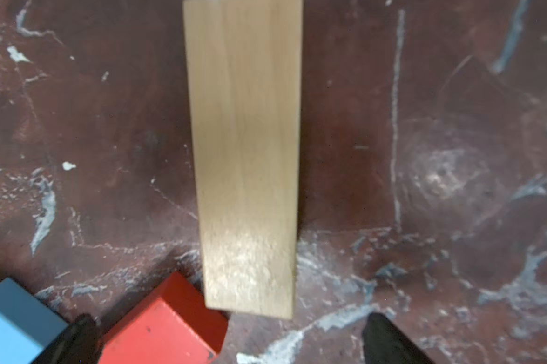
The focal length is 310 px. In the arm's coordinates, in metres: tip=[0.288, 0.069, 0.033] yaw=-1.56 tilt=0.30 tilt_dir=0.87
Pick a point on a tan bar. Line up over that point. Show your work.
Tan bar: pixel (246, 151)
Where the gripper would land: (236, 308)
Gap right in the image ~ 0.003 m
Gap up in the image ~ 0.051 m
Image right, in the arm's axes = (cos(yaw), sin(yaw)) = (cos(-1.56), sin(-1.56)) = (0.011, -1.000)
Image up, in the arm's axes = (-sin(yaw), cos(yaw)) = (1.000, 0.011)
Move = gap right * image right + gap up * image up = 0.003 * (0.011, -1.000) + 0.051 * (1.000, 0.011) = (0.051, -0.002) m
Goal = tip + move = (0.288, 0.069) + (0.051, -0.002) = (0.339, 0.067) m
Length of the move = sqrt(0.051**2 + (-0.002)**2) = 0.051 m
Lined up before the move (within 0.02 m)? 0.051 >= 0.02, so no
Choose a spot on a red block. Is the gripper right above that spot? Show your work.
Red block: pixel (158, 343)
Where the gripper would land: (236, 308)
Gap right in the image ~ -0.029 m
Gap up in the image ~ -0.022 m
Image right, in the arm's axes = (cos(yaw), sin(yaw)) = (cos(-1.56), sin(-1.56)) = (0.011, -1.000)
Image up, in the arm's axes = (-sin(yaw), cos(yaw)) = (1.000, 0.011)
Move = gap right * image right + gap up * image up = -0.029 * (0.011, -1.000) + (-0.022) * (1.000, 0.011) = (-0.022, 0.029) m
Goal = tip + move = (0.288, 0.069) + (-0.022, 0.029) = (0.266, 0.098) m
Length of the move = sqrt((-0.022)**2 + 0.029**2) = 0.036 m
Lined up (within 0.02 m)? 0.036 >= 0.02, so no
